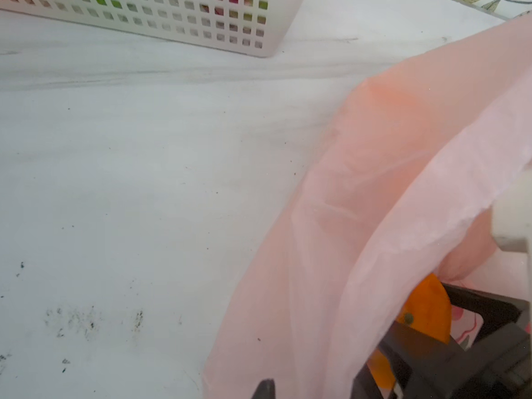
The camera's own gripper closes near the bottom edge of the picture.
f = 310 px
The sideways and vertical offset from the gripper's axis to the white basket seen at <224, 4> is 0.061m left and 0.122m up.
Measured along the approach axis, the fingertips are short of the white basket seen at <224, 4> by 0.202m.
